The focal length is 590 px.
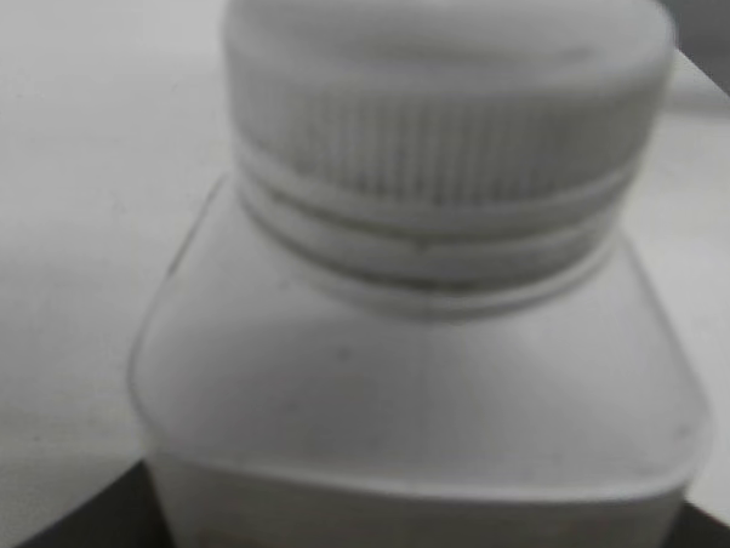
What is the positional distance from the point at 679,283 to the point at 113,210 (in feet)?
0.713

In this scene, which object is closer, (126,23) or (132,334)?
(132,334)

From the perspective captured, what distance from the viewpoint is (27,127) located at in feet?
0.938

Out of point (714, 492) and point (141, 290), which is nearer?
point (714, 492)

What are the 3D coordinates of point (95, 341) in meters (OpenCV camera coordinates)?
(-0.083, 0.021, 0.186)

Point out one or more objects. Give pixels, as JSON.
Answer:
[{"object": "bottle", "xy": [425, 398]}]

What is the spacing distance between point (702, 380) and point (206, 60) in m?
0.309

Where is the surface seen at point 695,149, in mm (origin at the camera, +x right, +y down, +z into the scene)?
(165, -62, 298)

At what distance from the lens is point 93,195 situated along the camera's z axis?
0.807 ft

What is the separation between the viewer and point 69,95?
31.3 centimetres

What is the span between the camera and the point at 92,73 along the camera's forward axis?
0.336 metres

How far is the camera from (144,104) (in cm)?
31.0

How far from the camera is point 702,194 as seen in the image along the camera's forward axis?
0.266m

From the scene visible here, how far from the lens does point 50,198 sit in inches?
9.57

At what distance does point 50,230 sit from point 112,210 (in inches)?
0.92

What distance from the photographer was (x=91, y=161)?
0.870 ft

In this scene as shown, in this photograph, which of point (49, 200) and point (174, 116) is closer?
point (49, 200)

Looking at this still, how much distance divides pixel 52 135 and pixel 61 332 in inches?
5.34
